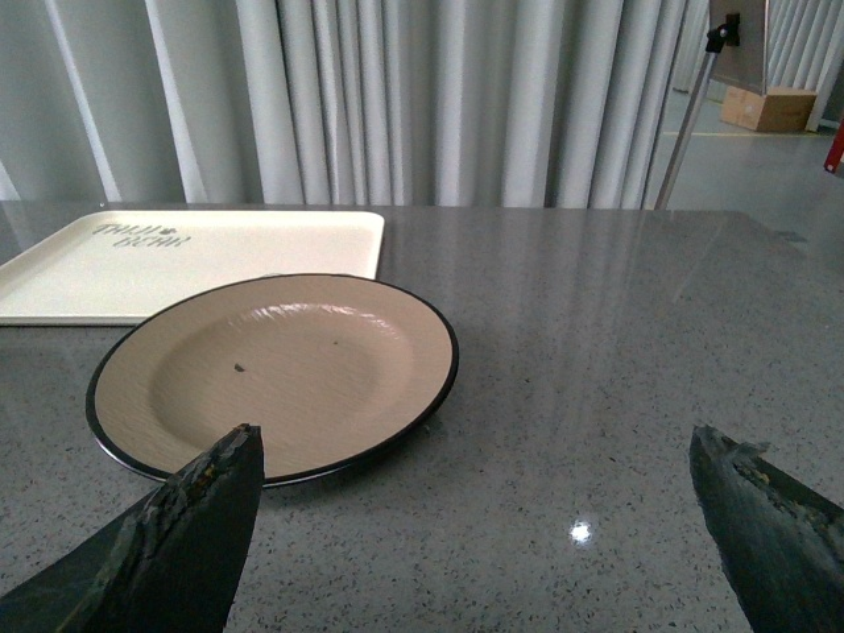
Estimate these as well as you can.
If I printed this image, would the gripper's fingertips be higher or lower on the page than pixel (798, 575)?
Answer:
higher
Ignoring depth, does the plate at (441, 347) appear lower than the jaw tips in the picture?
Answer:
no
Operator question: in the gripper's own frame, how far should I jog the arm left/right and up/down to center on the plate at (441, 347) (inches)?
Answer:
0.1 to the right and 4.6 down
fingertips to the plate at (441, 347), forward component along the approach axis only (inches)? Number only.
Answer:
8.4
